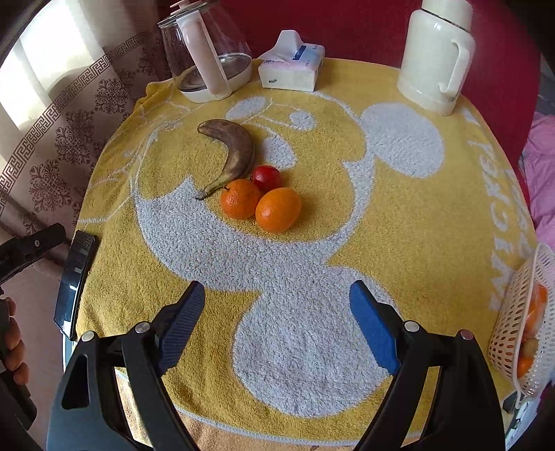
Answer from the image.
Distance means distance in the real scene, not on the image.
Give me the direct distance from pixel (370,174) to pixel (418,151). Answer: 9.3 cm
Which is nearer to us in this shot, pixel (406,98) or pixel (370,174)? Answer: pixel (370,174)
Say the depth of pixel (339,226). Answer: 20.2 cm
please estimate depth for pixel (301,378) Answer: 15.0 cm
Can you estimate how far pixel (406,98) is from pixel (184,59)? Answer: 40.1 cm
